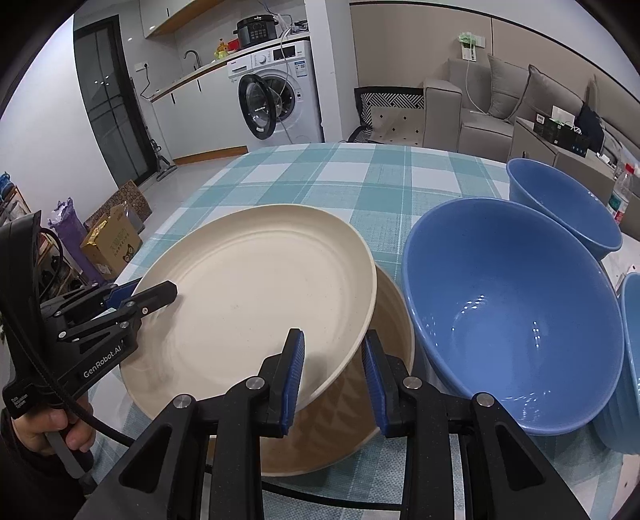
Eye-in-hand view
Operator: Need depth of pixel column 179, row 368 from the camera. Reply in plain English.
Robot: Along the camera's viewing axis, pixel column 179, row 368 is 5.7 inches out.
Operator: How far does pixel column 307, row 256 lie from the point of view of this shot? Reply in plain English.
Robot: In camera coordinates, pixel column 307, row 256 has a depth of 7.3 inches.
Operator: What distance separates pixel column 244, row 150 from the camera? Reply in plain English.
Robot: In camera coordinates, pixel column 244, row 150 has a depth of 70.1 inches.
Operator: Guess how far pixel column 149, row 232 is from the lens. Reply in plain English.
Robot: In this image, the depth of pixel column 149, row 232 is roughly 49.2 inches.
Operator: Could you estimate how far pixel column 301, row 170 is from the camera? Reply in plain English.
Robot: Pixel column 301, row 170 has a depth from the camera of 16.0 inches.
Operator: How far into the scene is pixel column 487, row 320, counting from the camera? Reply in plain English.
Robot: The distance from the camera to pixel column 487, row 320 comes out to 6.6 inches.
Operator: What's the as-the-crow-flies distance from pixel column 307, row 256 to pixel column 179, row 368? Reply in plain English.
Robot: Going straight from pixel column 307, row 256 to pixel column 179, row 368 covers 5.1 inches.
